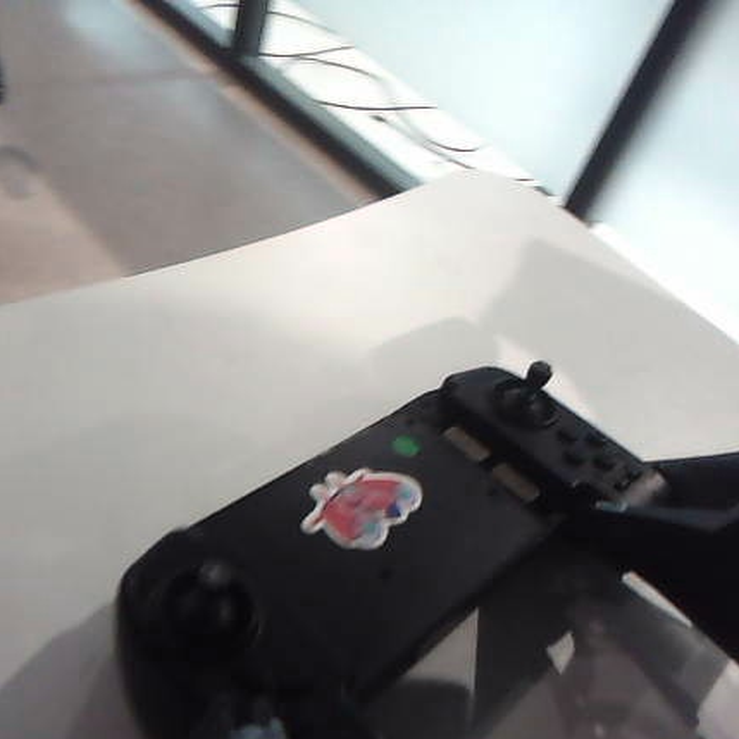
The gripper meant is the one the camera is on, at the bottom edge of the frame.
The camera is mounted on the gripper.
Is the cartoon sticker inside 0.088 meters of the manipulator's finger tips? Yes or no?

No

